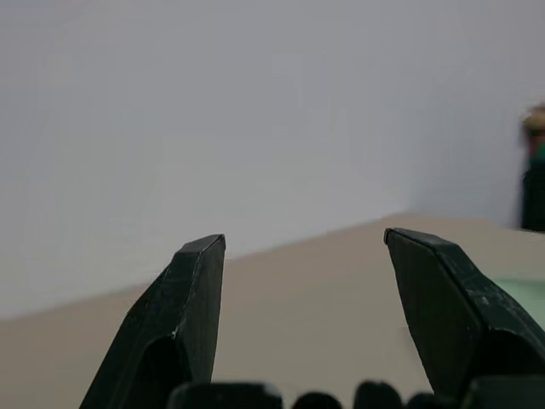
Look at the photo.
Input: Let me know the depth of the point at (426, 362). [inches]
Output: 3.1 in
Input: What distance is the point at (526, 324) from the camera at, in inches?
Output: 2.4 in
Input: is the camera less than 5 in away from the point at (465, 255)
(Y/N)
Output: Y
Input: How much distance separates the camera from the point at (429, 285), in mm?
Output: 77 mm
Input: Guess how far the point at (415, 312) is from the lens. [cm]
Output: 8.5 cm
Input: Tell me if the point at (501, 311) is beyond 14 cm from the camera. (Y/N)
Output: N
